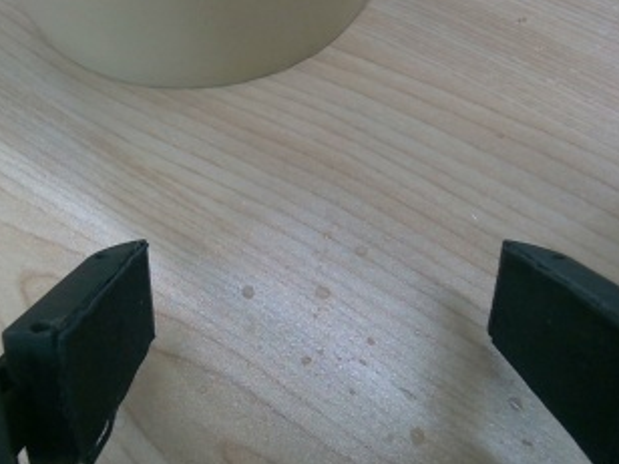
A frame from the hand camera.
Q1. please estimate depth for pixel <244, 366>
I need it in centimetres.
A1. Approximately 10.3 cm.

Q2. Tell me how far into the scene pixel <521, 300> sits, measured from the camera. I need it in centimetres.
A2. Roughly 8.5 cm.

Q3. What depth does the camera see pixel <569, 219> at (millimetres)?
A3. Looks like 127 mm.

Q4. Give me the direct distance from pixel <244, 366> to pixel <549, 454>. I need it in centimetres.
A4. Straight line: 7.1 cm.

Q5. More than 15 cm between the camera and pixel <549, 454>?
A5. no

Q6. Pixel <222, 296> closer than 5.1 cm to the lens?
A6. no

